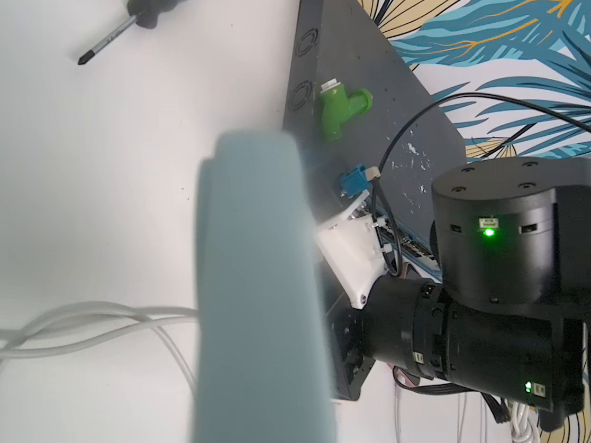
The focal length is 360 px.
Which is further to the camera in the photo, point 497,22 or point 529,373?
point 497,22

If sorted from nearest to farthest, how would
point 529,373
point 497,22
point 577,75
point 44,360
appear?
point 44,360, point 529,373, point 497,22, point 577,75

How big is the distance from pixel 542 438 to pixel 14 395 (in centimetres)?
88.2

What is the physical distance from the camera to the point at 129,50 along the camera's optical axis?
0.902 feet

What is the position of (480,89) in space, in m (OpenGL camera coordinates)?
(0.330, 0.226, -0.705)

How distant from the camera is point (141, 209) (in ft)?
0.831

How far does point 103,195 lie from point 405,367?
10.54 inches

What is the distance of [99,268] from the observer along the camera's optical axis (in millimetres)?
222

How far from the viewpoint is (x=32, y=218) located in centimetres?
19.7

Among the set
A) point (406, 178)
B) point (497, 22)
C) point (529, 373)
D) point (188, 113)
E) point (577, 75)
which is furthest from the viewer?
point (577, 75)

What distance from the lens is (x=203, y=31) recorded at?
0.345m

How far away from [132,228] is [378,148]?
0.332 meters

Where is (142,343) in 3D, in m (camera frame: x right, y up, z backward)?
(-0.107, -0.080, -0.233)

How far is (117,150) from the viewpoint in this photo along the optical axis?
249mm

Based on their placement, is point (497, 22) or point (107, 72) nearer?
point (107, 72)

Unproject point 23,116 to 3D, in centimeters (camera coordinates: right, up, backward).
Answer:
(-17.5, 6.4, -20.4)

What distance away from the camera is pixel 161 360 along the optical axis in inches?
9.50

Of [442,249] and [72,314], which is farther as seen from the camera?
[442,249]

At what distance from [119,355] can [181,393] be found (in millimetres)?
54

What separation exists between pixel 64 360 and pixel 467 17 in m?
0.663

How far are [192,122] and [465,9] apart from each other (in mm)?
478

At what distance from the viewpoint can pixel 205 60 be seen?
1.107 ft

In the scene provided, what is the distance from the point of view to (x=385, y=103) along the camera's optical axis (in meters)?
0.522
